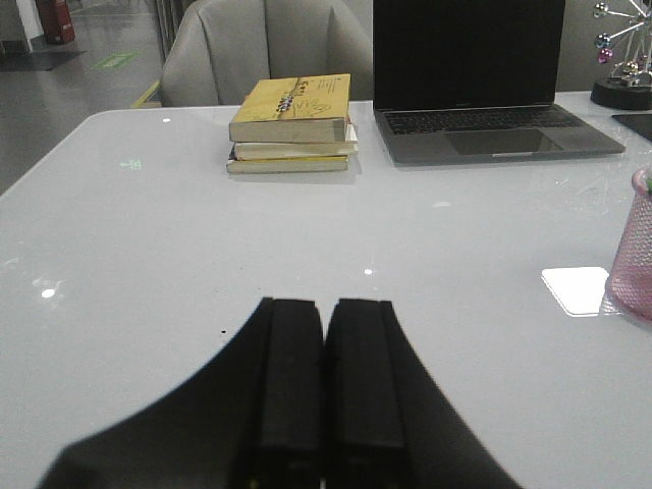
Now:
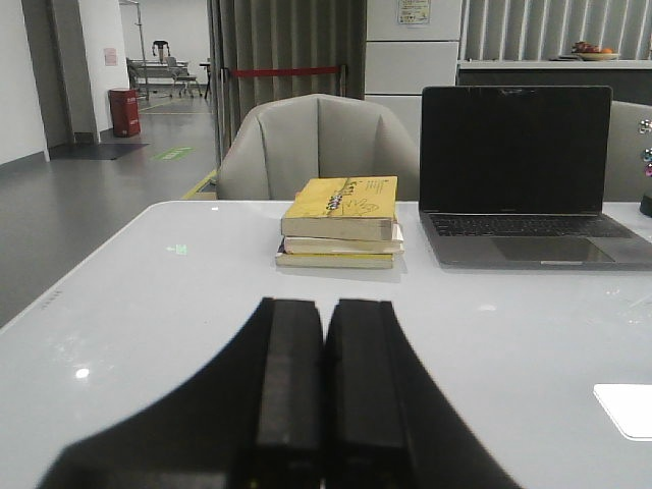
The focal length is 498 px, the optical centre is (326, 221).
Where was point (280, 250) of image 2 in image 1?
[231, 157]
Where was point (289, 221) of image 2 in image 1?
[238, 126]
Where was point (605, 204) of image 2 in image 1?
[557, 94]
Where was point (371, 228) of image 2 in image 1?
[323, 130]
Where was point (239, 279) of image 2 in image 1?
[190, 190]
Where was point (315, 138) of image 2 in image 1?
[263, 35]
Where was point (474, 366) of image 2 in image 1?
[426, 259]
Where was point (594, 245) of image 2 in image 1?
[545, 135]
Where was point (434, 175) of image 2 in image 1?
[388, 71]
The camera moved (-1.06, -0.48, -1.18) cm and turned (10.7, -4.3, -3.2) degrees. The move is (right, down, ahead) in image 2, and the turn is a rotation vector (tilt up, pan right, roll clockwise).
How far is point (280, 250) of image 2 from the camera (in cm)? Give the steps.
In image 1: (231, 157)
Lens distortion: small
With the camera's turn undone = (231, 157) rotated by (-10.7, 4.3, 3.2) degrees = (271, 247)
Disparity in x = 271 − 280 = -9 px, too small to triangulate
Depth ≈ 66.3 cm
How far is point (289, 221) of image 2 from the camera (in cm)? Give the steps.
In image 1: (238, 126)
Lens distortion: small
With the camera's turn undone = (238, 126) rotated by (-10.7, 4.3, 3.2) degrees = (280, 217)
Disparity in x = 280 − 289 = -9 px, too small to triangulate
Depth ≈ 64.5 cm
